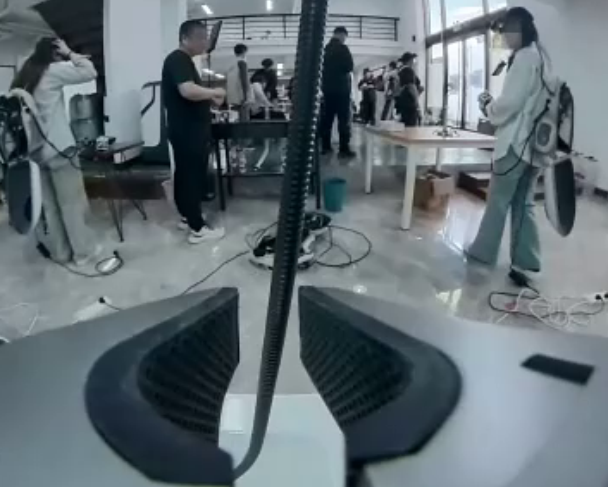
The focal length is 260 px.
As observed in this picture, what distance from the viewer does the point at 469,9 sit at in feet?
11.816

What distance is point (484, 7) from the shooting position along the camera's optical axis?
10.789 feet

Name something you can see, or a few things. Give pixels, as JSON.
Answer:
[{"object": "hose", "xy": [297, 160]}]

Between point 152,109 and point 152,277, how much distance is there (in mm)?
2200

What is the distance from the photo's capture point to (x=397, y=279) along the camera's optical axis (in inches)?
63.62

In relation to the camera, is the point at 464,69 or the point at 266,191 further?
the point at 464,69

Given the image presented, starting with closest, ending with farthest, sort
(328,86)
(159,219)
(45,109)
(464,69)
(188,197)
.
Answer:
(45,109) → (188,197) → (159,219) → (328,86) → (464,69)

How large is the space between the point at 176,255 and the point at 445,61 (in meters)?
6.640

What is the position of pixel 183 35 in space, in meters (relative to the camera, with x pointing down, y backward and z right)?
(-1.381, -1.256, -0.812)

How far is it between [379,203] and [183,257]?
1874 mm

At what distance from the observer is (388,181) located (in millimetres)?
3169

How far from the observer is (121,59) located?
6.549 ft

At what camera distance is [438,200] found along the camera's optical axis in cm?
240.0

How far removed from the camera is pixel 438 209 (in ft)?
8.052

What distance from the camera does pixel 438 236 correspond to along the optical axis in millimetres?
2040

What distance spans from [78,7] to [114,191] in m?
2.609

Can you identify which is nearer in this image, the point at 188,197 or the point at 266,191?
the point at 188,197

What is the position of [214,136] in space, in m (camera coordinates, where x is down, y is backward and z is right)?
(-0.908, -2.030, -0.780)
